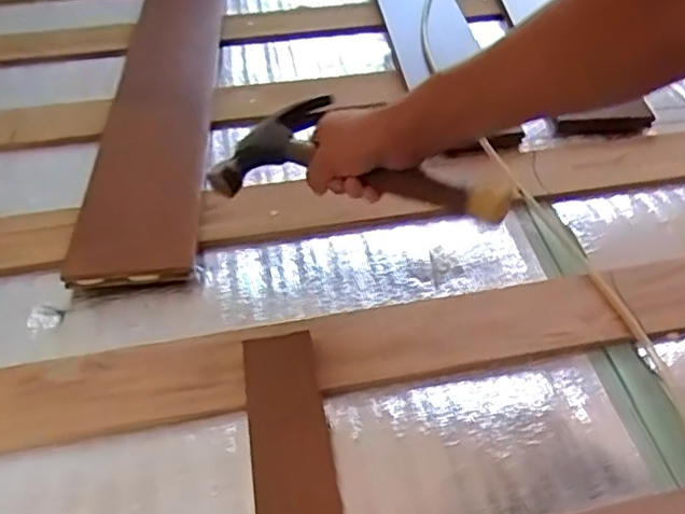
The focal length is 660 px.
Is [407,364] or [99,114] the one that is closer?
[407,364]

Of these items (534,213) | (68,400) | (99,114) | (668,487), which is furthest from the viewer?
(99,114)

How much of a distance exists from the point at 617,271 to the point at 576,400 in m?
0.157

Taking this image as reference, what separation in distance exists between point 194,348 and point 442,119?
29.6 cm

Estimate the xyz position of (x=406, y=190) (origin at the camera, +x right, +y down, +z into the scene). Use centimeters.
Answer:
(5.9, -6.1, 60.0)

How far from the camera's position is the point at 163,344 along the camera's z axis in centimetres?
61.3

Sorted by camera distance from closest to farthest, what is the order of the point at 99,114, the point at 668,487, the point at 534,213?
1. the point at 668,487
2. the point at 534,213
3. the point at 99,114

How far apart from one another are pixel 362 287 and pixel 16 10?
86.2 cm

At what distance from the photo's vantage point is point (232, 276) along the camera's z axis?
67.3 cm

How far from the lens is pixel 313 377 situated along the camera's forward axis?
1.884 ft

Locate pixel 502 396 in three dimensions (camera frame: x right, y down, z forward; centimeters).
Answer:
(13.7, 11.9, 56.3)

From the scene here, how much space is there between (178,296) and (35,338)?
13.4 cm

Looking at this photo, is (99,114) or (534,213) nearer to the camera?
(534,213)

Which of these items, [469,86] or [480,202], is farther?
[480,202]

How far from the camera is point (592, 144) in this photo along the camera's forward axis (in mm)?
800

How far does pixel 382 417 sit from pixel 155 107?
0.484 m

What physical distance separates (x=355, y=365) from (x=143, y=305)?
0.218 metres

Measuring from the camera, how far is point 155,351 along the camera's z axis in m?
0.608

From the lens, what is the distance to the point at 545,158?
773mm

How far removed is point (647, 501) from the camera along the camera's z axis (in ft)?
1.614

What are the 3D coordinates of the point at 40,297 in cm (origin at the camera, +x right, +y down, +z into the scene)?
(-29.3, 4.0, 65.5)

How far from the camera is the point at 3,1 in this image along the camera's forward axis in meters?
1.114

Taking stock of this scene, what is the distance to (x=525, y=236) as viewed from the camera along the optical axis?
0.690 metres
